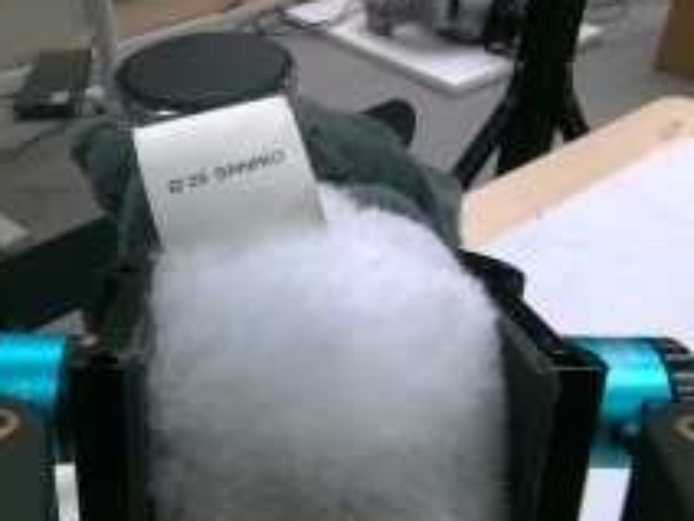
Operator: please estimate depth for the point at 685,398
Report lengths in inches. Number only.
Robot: 3.4
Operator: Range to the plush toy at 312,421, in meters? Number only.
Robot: 0.078
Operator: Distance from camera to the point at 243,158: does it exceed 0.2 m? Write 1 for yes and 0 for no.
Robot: 0
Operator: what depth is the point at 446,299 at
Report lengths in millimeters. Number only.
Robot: 89
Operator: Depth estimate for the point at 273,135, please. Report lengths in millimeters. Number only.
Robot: 95
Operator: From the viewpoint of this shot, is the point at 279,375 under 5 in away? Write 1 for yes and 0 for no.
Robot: 1
